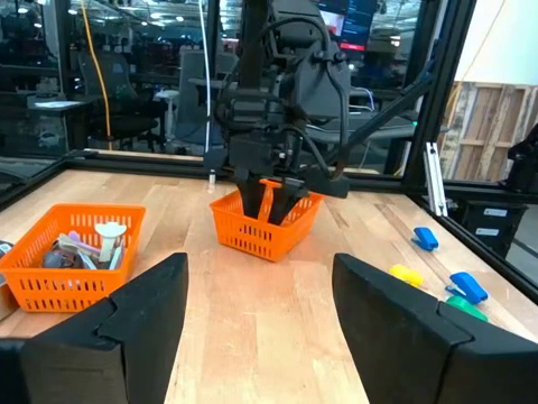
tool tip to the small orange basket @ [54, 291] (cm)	28.5
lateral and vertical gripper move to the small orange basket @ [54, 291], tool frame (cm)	left 16.8, then down 13.2
